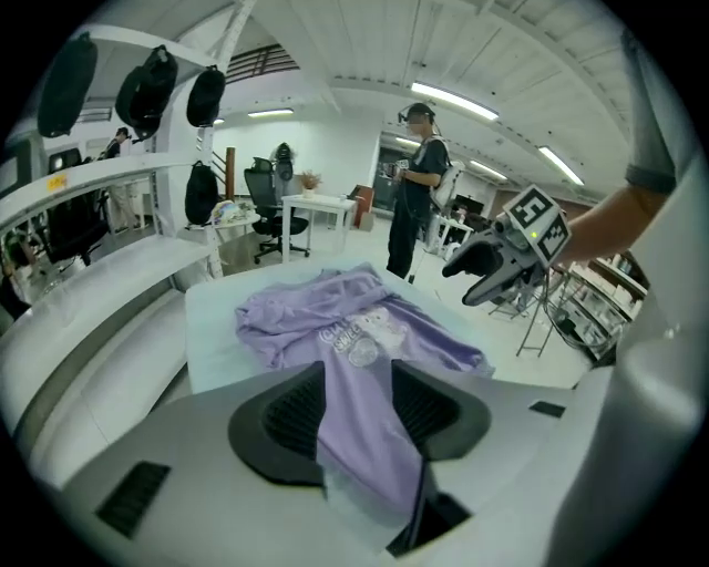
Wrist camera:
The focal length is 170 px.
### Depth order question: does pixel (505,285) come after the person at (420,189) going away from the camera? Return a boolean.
false

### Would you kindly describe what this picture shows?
It is a wide-angle view from a gripper in a bright white workroom, with a purple printed garment on a table, white shelving with black items hanging from it on the left, and people standing in the background.

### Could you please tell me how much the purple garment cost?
I'm afraid I can't tell the garment's price from the photo.

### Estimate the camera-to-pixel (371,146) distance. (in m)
3.29 m, roughly.

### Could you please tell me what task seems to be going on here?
A gripper seems to be handling a piece of clothing on a table, perhaps to fold it or lay it out.

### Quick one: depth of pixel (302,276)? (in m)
Looks like 0.49 m.

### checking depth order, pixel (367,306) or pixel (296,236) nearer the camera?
Pixel (367,306) sits closer.

